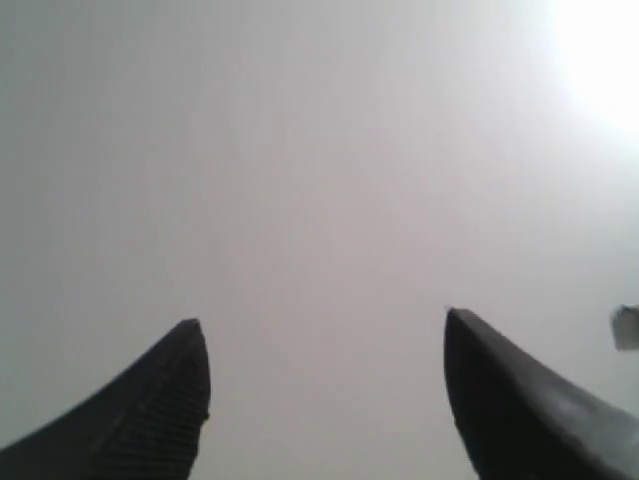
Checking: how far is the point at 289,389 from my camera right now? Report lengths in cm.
Roughly 45.6 cm
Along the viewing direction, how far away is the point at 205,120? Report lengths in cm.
Roughly 48.9 cm
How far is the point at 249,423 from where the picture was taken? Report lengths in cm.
Roughly 45.0 cm
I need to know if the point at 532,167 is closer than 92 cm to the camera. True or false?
True
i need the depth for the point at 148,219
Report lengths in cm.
Roughly 47.0 cm
